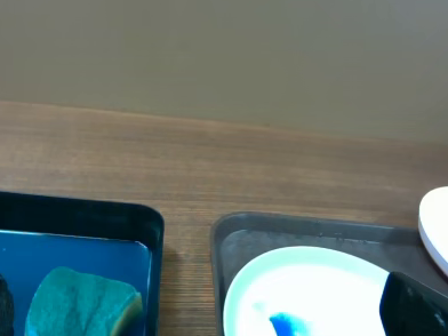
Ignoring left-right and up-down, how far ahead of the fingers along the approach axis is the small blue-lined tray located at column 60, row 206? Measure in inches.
8.1 inches

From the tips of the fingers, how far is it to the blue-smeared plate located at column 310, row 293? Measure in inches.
10.2 inches

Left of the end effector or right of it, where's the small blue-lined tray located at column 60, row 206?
left

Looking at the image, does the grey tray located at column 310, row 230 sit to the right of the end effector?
yes

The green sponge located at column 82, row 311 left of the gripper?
yes

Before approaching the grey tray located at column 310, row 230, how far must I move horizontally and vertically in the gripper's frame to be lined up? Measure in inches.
right by 4.7 inches, then down by 6.6 inches

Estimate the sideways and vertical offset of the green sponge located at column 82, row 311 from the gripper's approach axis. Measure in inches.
left by 3.0 inches, then down by 4.9 inches

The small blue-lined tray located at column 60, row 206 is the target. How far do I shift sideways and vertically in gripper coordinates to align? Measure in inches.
left by 4.8 inches, then down by 4.2 inches

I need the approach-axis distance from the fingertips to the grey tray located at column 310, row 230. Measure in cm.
25.2 centimetres

